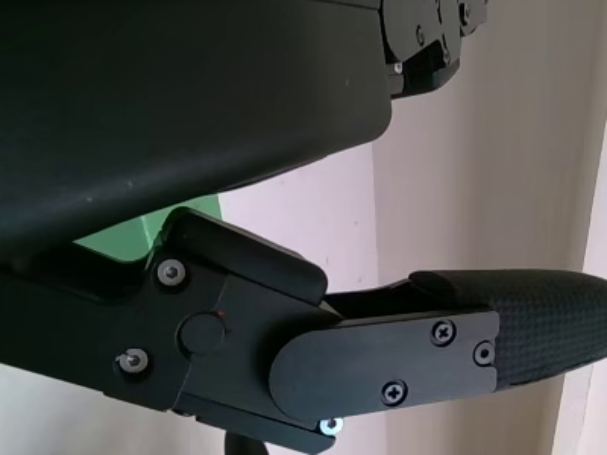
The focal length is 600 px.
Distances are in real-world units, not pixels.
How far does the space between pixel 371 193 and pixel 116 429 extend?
0.440 metres

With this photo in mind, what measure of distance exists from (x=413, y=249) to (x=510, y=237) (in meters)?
0.105

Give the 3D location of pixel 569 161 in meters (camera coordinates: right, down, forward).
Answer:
(0.259, -0.064, 0.568)

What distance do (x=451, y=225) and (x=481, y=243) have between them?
3.9cm

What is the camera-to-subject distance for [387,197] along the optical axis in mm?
639

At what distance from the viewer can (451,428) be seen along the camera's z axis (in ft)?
2.438

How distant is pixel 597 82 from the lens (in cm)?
50.3

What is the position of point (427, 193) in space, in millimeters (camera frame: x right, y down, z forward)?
(131, -36, 624)

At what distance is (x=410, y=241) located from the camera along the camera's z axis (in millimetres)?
654

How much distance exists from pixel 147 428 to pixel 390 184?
42.4 cm

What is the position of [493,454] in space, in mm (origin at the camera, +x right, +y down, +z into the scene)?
(248, 296, 744)

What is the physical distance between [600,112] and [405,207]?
0.215m

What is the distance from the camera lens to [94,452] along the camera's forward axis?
0.751 ft

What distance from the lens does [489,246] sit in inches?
24.78

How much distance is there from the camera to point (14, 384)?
19.2 centimetres

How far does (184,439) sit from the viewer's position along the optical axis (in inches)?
11.52

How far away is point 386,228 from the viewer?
65.4 cm
